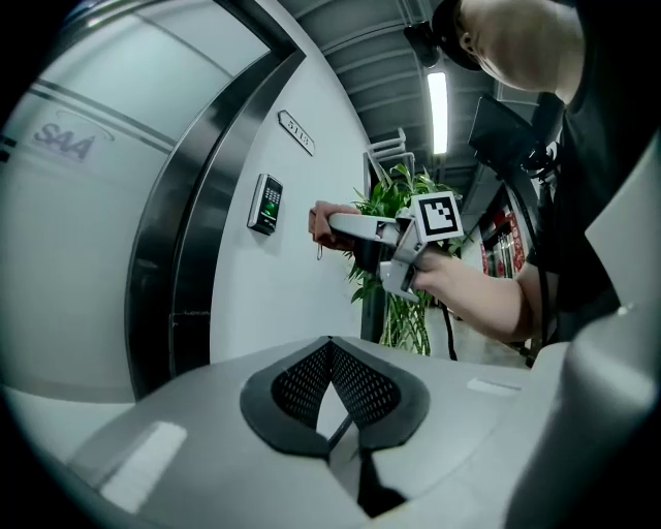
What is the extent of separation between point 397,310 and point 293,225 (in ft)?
2.124

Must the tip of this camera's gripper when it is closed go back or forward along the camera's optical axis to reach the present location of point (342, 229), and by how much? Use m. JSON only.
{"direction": "forward", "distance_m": 0.117}

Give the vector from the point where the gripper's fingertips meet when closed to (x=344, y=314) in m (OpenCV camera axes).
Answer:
(0.071, 0.257, 0.796)

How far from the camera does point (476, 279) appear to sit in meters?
0.185

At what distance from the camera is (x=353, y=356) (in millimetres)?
81

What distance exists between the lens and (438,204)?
17.7 centimetres

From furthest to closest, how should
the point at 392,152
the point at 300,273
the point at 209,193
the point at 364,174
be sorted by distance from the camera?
the point at 392,152
the point at 364,174
the point at 300,273
the point at 209,193

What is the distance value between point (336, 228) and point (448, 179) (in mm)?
3797

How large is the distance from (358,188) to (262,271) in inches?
46.43

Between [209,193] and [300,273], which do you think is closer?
[209,193]

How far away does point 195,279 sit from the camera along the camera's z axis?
0.260m

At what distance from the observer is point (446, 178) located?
2.571 m

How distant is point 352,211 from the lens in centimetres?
24.3

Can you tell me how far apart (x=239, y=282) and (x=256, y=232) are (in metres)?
0.155

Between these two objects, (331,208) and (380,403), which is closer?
(380,403)

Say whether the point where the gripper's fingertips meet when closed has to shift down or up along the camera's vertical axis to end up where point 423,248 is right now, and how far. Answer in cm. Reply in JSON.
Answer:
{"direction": "up", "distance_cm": 7.2}

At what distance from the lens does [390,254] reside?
23.9 cm

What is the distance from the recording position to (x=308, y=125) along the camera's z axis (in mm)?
676

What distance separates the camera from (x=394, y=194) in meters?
0.712

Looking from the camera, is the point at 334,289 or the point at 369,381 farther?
the point at 334,289

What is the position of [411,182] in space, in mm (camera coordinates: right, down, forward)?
(431, -434, 730)

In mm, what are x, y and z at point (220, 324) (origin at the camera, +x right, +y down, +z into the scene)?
(-273, 153, 322)

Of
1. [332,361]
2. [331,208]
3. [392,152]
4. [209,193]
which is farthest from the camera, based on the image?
[392,152]

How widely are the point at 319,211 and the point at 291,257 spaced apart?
0.356 meters

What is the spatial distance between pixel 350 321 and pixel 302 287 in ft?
1.765

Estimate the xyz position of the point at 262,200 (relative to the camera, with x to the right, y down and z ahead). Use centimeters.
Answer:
(-20.0, -18.2, 41.7)

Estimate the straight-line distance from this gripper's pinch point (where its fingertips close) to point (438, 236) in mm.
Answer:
170
